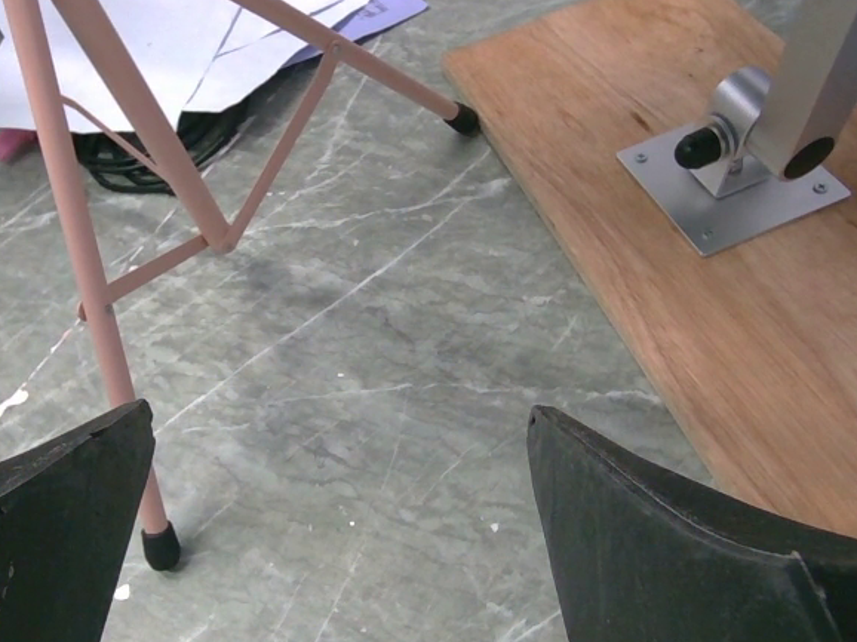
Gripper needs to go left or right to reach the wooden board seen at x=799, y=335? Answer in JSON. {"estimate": "right"}
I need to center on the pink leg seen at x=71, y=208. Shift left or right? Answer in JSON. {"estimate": "left"}
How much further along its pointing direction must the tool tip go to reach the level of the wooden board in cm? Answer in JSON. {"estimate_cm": 14.8}
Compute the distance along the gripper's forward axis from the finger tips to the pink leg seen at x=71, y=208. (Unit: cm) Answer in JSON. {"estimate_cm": 15.1}
